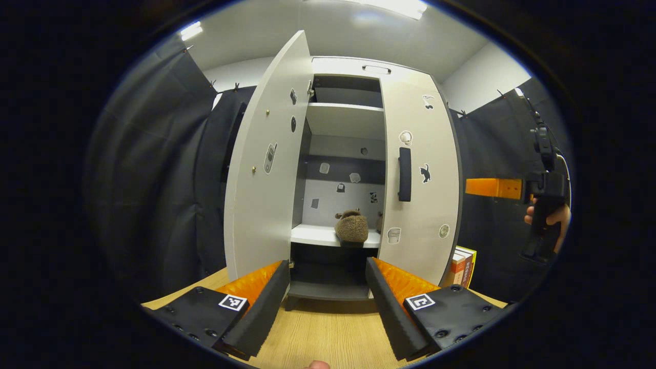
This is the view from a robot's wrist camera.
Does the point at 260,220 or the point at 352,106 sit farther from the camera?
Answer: the point at 352,106
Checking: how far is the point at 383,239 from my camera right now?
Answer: 39.9cm
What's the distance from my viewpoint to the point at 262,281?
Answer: 10.1cm
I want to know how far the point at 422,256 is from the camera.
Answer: 38.6cm
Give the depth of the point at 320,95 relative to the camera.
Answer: 68.8cm
